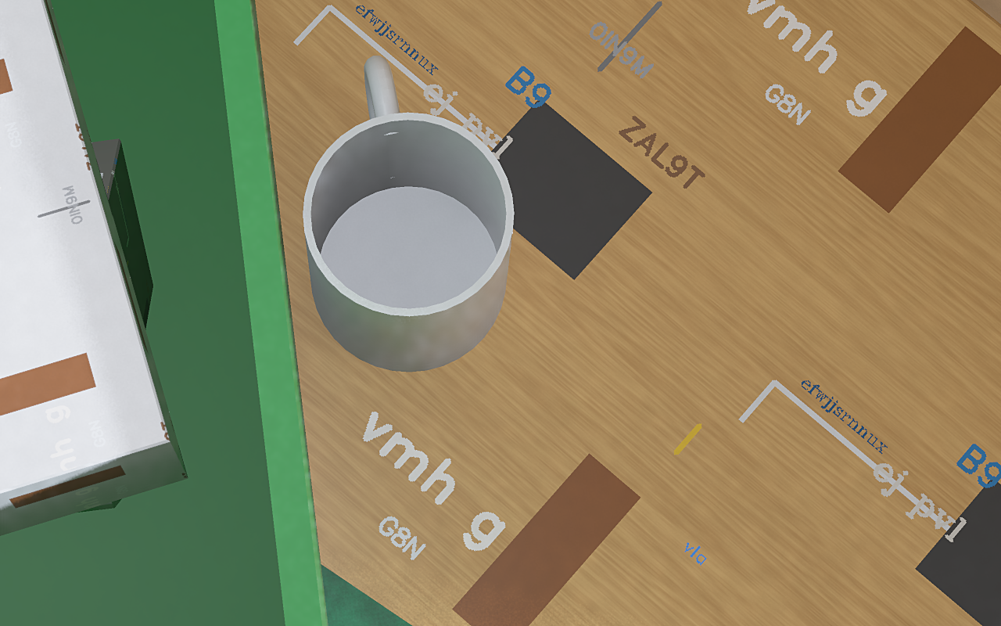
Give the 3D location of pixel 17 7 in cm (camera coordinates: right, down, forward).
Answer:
(-17.4, -11.0, 114.8)

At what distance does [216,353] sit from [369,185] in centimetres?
9.3

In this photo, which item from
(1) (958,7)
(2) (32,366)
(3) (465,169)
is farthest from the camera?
(1) (958,7)

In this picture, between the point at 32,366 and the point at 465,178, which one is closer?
the point at 32,366

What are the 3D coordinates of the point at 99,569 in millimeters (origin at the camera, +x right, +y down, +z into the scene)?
(-162, 103, 1285)

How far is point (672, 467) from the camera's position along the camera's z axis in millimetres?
1306

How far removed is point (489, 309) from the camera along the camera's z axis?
127.6 centimetres

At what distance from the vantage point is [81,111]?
118.3cm

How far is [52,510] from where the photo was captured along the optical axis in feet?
3.716

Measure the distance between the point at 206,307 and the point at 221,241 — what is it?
2.9 centimetres

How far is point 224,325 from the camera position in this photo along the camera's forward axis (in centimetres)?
131.0

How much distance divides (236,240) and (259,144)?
21.9 cm

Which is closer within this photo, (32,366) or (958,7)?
(32,366)

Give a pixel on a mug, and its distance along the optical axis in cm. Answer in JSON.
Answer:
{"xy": [407, 235], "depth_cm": 132.1}

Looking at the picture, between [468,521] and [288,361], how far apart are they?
0.232 m

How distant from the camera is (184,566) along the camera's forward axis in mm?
1286

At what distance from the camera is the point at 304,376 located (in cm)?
131.0

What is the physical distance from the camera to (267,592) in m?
1.284
